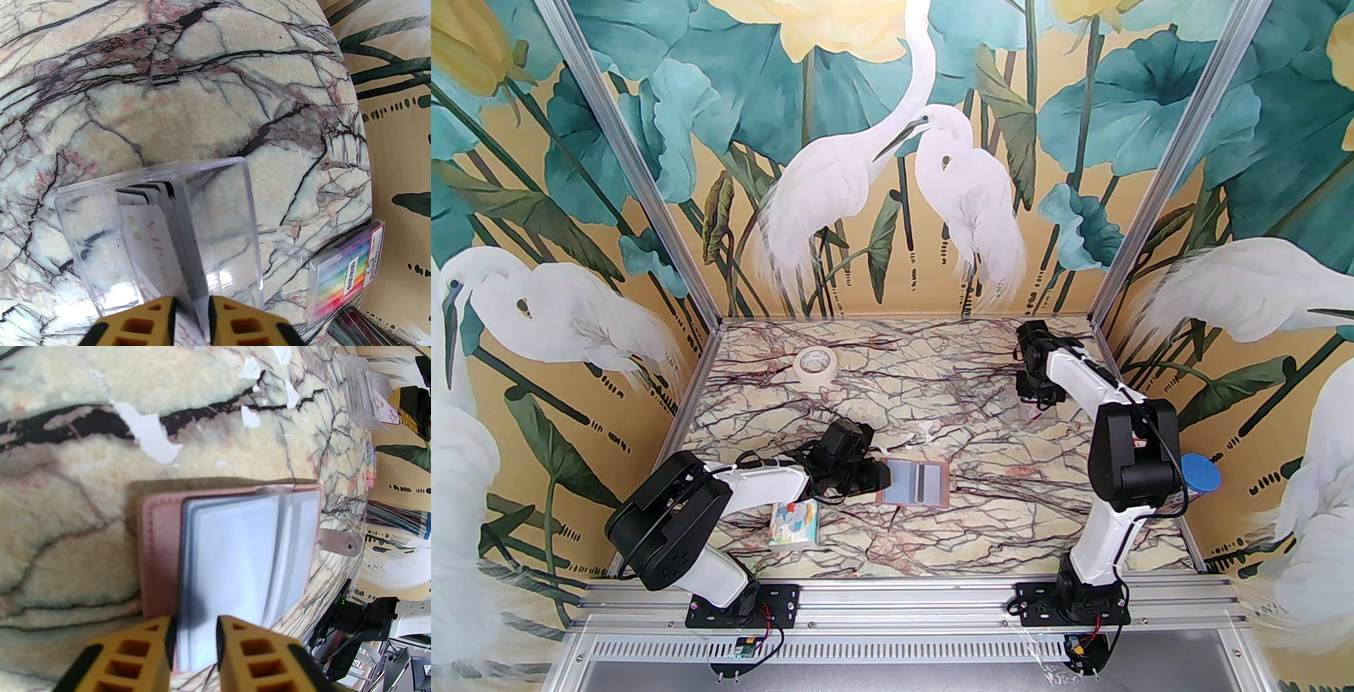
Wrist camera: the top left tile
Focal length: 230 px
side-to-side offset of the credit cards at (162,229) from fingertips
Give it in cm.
left by 1.5 cm
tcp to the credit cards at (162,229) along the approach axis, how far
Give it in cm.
0.8 cm
